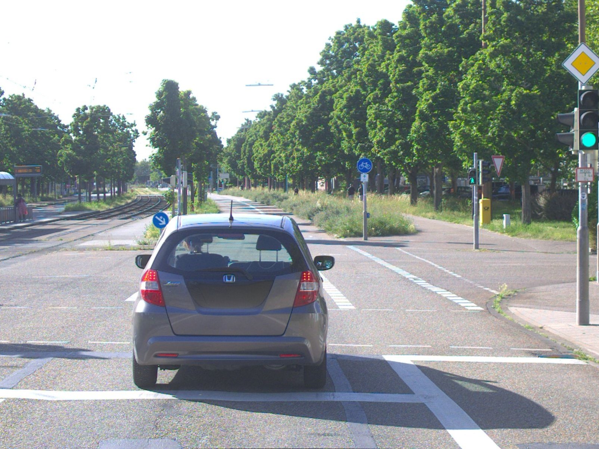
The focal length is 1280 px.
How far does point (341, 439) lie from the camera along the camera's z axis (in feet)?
29.0

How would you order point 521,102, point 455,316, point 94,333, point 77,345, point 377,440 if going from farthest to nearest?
1. point 521,102
2. point 455,316
3. point 94,333
4. point 77,345
5. point 377,440

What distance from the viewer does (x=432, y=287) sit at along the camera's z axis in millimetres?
25491

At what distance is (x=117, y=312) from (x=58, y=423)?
9884 millimetres

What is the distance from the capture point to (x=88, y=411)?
9921 mm

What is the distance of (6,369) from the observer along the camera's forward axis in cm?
1240

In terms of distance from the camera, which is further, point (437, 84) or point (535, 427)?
point (437, 84)

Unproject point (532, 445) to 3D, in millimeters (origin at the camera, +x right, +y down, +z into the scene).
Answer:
(1559, 1470, 8607)

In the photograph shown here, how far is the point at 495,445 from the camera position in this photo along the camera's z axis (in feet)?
28.4

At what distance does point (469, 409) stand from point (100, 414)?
2.90m

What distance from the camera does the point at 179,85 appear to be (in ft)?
179

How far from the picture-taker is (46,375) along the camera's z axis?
12.0 meters

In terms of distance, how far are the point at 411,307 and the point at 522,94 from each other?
31.3 metres

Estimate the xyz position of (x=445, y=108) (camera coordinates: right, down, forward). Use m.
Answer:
(7.30, -5.75, 64.10)

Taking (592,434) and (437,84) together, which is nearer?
(592,434)

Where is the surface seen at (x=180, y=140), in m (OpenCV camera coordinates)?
(-5.11, -3.56, 54.87)

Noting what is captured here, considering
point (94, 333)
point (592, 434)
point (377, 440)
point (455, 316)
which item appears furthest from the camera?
point (455, 316)

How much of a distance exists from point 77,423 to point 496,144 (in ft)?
148

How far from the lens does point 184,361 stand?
33.3 feet

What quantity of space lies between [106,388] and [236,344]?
1591mm

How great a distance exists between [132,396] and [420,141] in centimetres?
6434

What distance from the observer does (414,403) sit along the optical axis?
10527 millimetres

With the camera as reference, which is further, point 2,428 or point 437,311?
point 437,311
